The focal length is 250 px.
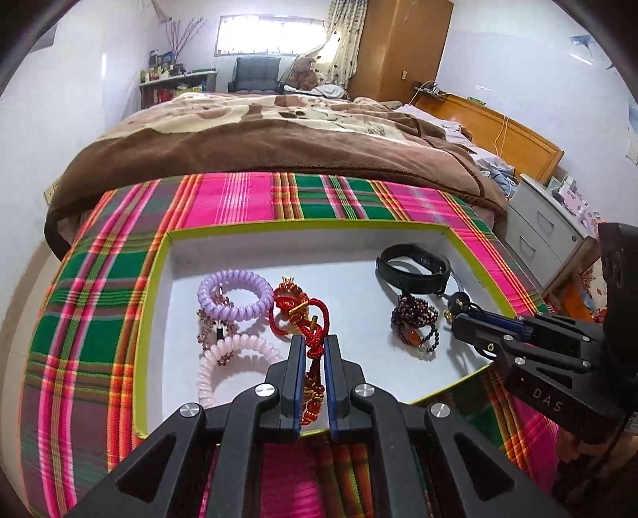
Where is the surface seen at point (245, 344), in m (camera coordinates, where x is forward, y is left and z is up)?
(0.136, 0.042, -0.038)

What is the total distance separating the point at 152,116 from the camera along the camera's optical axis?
59.0 centimetres

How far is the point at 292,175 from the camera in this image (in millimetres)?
323

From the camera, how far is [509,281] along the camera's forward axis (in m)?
0.252

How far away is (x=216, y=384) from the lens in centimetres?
12.8

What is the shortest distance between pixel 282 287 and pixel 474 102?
6.549 feet

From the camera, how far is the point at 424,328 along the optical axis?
17.9cm

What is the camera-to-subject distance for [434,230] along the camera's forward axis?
23.8cm

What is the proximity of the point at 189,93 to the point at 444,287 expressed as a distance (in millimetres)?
1813

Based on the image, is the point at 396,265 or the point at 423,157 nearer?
the point at 396,265

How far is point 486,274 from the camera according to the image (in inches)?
7.78

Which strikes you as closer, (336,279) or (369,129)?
(336,279)

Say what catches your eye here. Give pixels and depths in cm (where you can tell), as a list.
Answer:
- pink coil band (235, 360)
- red knotted cord charm (304, 323)
- white tray (310, 239): 20.7 cm
- purple coil band (233, 293)
- dark bead bracelet (416, 325)
- black wristband (414, 270)

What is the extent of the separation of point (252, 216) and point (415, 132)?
1224mm

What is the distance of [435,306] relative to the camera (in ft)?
0.648

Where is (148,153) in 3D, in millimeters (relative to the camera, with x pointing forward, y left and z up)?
(460, 432, 322)

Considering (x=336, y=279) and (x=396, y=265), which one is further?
(x=396, y=265)

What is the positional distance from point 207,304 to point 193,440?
0.331ft
